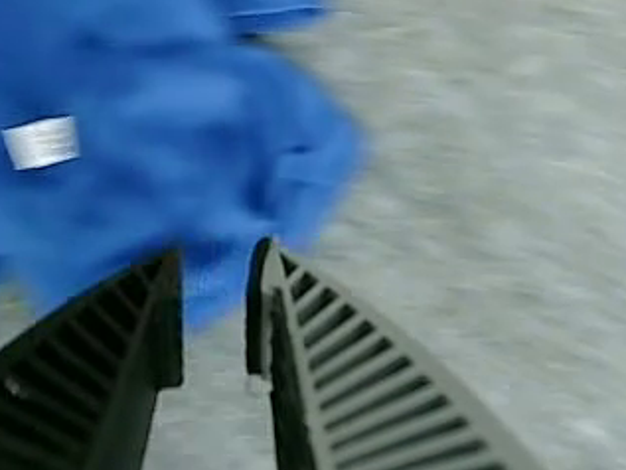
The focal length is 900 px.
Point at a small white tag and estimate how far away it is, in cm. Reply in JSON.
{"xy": [42, 143], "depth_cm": 27.3}
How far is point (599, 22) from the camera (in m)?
0.30
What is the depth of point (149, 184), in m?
0.28
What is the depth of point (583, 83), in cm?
30.0
